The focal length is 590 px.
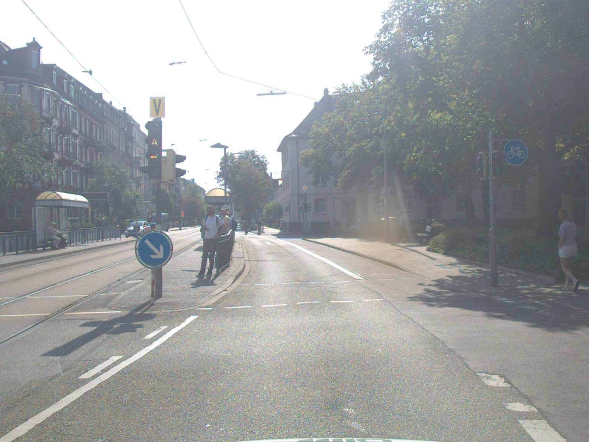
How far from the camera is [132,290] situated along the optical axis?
42.3ft

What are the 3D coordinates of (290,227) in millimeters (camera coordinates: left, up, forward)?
(487, -725, 67490)

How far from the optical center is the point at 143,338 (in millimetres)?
7921

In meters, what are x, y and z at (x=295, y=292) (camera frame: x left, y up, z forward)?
(-0.02, -1.46, 12.73)

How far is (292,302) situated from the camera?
11.0 metres

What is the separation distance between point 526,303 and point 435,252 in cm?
1253

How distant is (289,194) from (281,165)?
37.6 ft

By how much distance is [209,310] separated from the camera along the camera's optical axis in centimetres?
1034

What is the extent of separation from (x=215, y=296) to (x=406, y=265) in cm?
907

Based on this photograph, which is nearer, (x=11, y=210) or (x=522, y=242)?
(x=522, y=242)

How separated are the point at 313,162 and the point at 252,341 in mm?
52484

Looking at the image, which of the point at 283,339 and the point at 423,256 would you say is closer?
the point at 283,339

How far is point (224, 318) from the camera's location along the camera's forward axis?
374 inches

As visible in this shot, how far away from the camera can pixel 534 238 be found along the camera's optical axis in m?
18.8

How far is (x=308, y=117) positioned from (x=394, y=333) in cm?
6283

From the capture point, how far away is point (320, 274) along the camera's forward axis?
17170 mm

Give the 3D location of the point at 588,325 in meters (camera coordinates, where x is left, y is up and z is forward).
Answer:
(-4.18, -1.42, 8.33)

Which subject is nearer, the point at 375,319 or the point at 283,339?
the point at 283,339

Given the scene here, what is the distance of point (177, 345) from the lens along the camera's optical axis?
743 cm

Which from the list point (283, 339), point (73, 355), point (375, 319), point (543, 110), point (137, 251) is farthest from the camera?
point (543, 110)

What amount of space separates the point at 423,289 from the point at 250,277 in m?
5.11

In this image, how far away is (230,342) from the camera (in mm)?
7564

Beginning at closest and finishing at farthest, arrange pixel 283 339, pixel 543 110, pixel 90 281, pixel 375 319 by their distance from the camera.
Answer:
pixel 283 339, pixel 375 319, pixel 90 281, pixel 543 110
